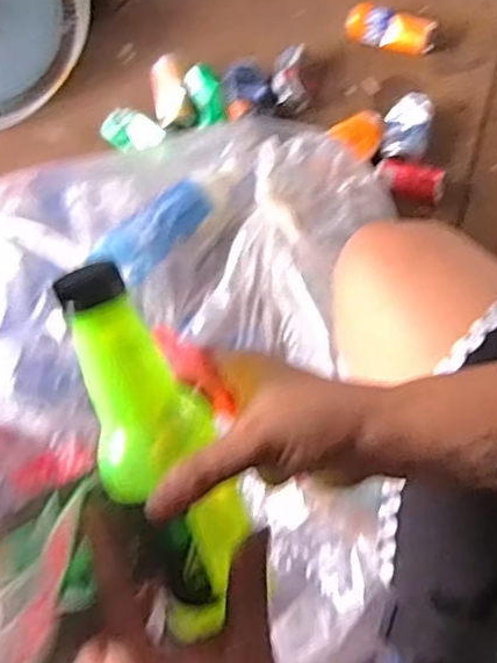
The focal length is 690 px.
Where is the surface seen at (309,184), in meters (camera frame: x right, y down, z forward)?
(0.081, -0.199, 0.911)

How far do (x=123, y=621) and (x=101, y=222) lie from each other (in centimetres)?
62.7

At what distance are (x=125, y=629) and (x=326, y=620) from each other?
401 mm

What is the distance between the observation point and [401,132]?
3.418 feet

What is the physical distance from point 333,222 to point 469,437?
59.2 cm

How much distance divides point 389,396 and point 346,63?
95.1cm

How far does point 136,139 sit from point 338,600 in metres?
0.76

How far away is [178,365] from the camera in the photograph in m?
0.39

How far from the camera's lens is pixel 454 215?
102.7 centimetres

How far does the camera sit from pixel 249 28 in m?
1.21

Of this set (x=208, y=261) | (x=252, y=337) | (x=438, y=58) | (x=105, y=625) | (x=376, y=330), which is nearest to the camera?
(x=105, y=625)

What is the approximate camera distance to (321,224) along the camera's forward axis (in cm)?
89.6

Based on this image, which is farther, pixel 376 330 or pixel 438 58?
pixel 438 58

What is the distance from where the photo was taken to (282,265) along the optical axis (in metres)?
0.79

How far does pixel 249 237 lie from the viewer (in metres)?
0.77

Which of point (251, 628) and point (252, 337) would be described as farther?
point (252, 337)

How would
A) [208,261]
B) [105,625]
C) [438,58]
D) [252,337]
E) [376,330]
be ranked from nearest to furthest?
[105,625] < [376,330] < [252,337] < [208,261] < [438,58]

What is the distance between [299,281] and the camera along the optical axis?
2.544 feet

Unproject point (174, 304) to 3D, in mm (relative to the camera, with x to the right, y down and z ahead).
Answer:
(-81, -35, 816)

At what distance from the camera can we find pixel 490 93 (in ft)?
3.46

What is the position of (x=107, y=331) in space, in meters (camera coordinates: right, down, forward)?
(-0.064, -0.003, 0.339)

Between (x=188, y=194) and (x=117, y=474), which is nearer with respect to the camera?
(x=117, y=474)

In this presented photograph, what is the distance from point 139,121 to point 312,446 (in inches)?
36.35
